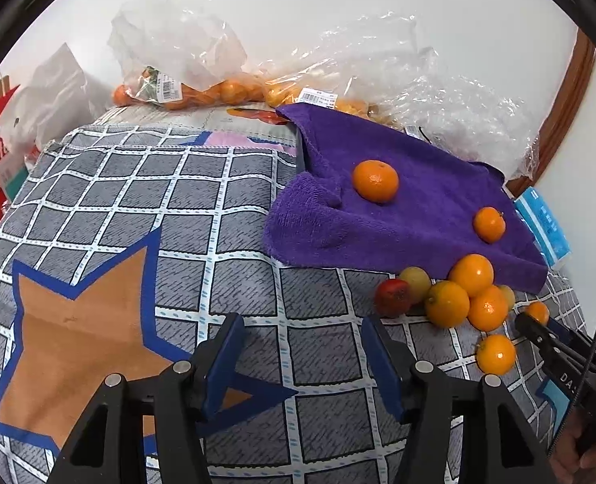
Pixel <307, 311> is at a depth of 13 cm.
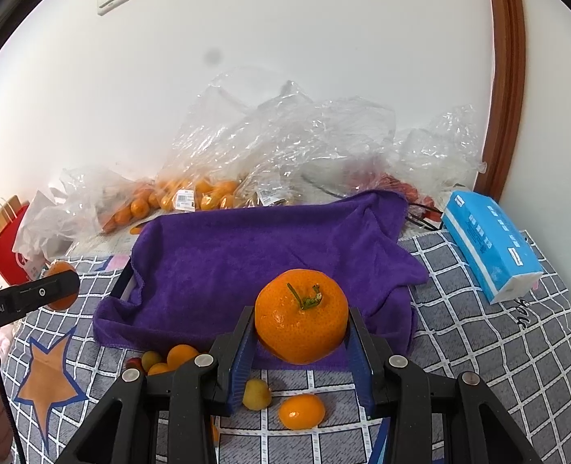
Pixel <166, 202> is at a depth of 44 cm.
